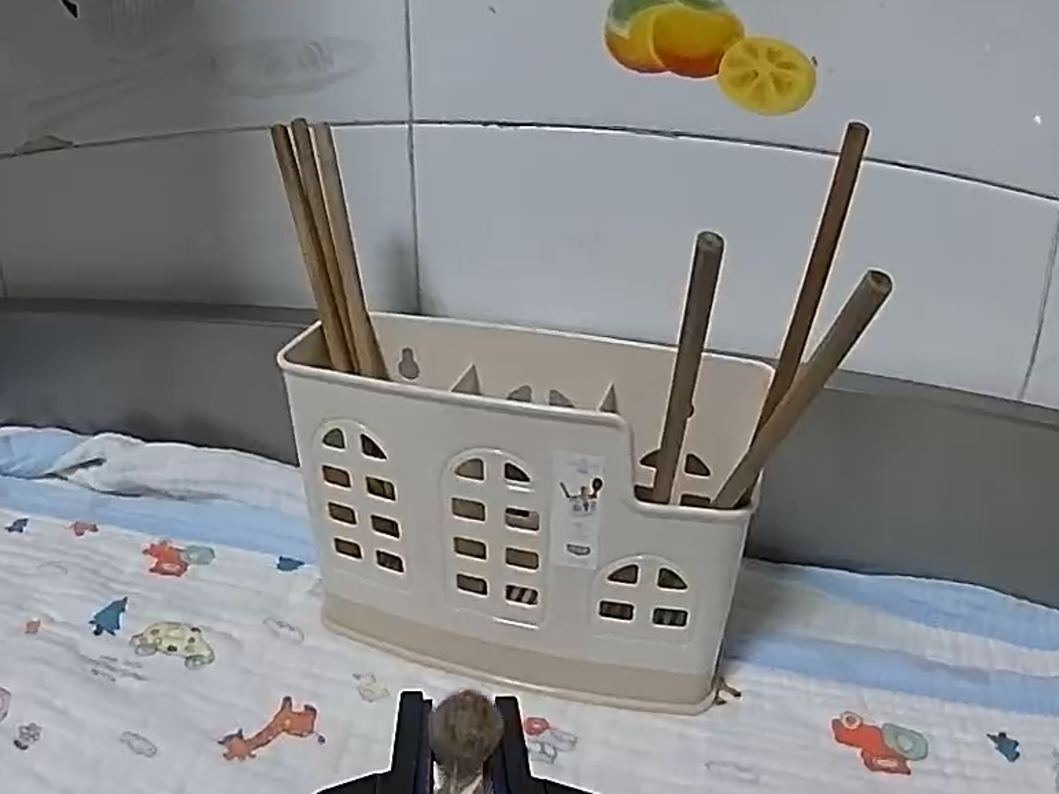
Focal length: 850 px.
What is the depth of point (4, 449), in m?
0.549
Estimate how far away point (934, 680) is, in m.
0.356
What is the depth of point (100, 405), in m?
0.536
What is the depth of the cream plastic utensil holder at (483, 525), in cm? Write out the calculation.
Real size ≈ 18.5 cm
Edges: (305, 481), (743, 539)
Size in pixels = √((743 − 305)² + (539 − 481)²) = 442 px
Distance = focal length × real size ÷ size in pixels = 850 × 18.5 ÷ 442 = 35.6 cm
